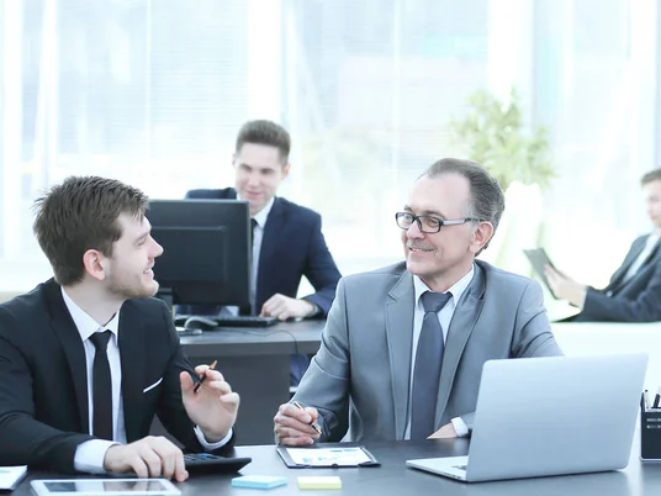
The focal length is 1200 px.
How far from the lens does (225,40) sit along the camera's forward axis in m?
6.40

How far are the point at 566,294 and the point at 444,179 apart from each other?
3.28 metres

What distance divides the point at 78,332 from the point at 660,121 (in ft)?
15.9

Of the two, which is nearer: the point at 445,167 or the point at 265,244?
the point at 445,167

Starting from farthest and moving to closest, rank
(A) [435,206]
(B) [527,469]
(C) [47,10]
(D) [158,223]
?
(C) [47,10]
(D) [158,223]
(A) [435,206]
(B) [527,469]

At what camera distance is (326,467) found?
97.7 inches

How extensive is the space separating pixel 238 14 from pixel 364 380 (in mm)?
3773

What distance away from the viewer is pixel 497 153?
637cm

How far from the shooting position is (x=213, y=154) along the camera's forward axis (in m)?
6.43

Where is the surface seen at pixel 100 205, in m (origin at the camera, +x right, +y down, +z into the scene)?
(-0.53, -0.10, 2.77)

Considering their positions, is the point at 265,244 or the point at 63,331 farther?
the point at 265,244

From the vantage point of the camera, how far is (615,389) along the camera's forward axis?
248 cm

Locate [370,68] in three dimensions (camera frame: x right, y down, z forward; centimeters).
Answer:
(22, -99, 657)

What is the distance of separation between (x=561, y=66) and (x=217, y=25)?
197 centimetres

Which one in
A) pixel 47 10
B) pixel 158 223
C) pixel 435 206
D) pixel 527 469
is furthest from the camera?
pixel 47 10

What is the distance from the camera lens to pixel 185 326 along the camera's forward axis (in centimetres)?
448

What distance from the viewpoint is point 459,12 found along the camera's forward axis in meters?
6.67

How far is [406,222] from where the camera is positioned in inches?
121

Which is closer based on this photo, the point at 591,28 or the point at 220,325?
the point at 220,325

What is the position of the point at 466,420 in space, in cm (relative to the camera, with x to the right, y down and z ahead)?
(32, 41, 285)

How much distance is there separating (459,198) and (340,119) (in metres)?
3.50

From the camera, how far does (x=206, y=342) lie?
13.7 feet

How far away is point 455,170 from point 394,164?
350 cm
